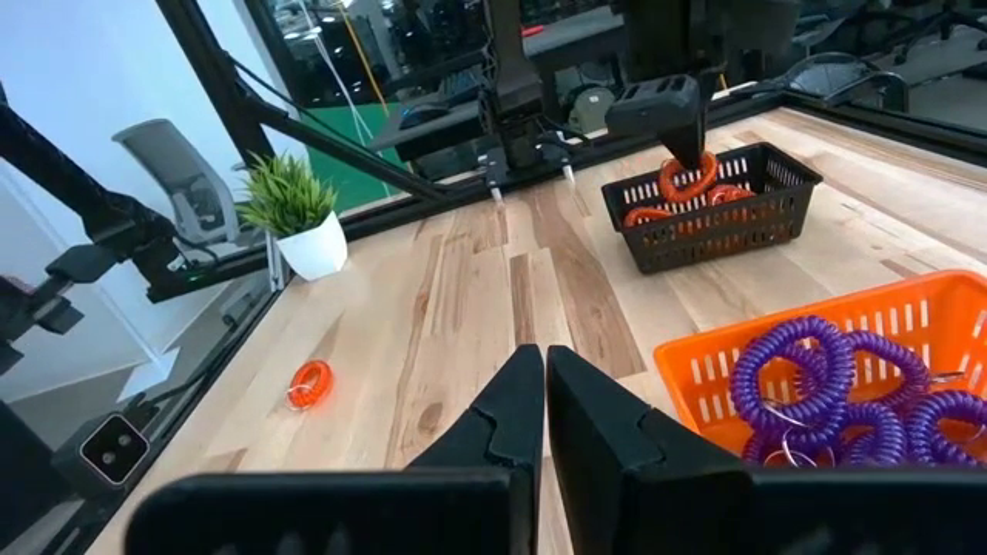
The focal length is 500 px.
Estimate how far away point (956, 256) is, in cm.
33.3
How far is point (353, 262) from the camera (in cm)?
68.3
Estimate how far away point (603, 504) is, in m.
0.07
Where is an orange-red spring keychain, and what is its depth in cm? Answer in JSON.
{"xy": [310, 387], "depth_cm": 43.4}
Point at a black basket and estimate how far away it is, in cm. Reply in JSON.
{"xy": [711, 232], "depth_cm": 40.0}
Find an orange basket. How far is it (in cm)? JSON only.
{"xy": [927, 310], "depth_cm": 24.3}
